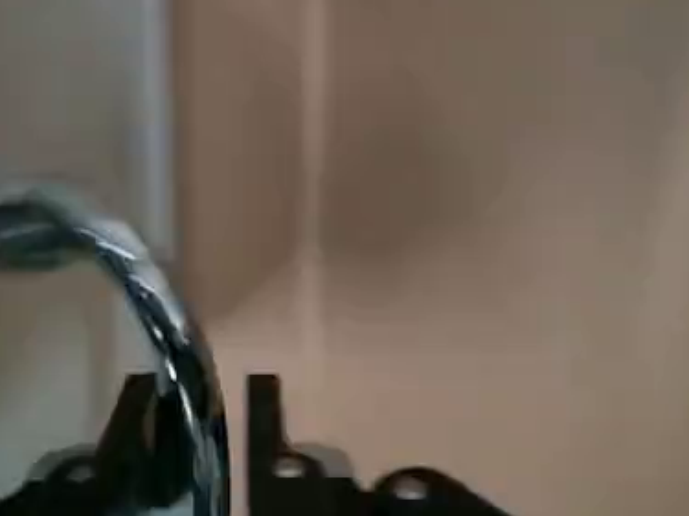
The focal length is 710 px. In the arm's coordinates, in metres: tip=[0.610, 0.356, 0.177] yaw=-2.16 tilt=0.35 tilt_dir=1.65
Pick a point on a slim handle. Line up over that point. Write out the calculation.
Slim handle: at (24, 226)
Where the gripper would land: (217, 385)
Offset right in the image ≈ -0.092 m
Offset up in the image ≈ 0.000 m
Image right, in the arm's axes = (cos(yaw), sin(yaw)) = (cos(-2.16), sin(-2.16)) = (-0.556, -0.831)
Image up, in the arm's axes = (-sin(yaw), cos(yaw)) = (0.831, -0.556)
Move = offset right × image right + offset up × image up = -0.092 × (-0.556, -0.831) + 0.000 × (0.831, -0.556) = (0.051, 0.076) m
Target = tip + move = (0.610, 0.356) + (0.051, 0.076) = (0.661, 0.432) m
Distance to move = √(0.051² + 0.076²) = 0.092 m
Lined up before the move (within 0.02 m)? 0.092 ≥ 0.02, so no
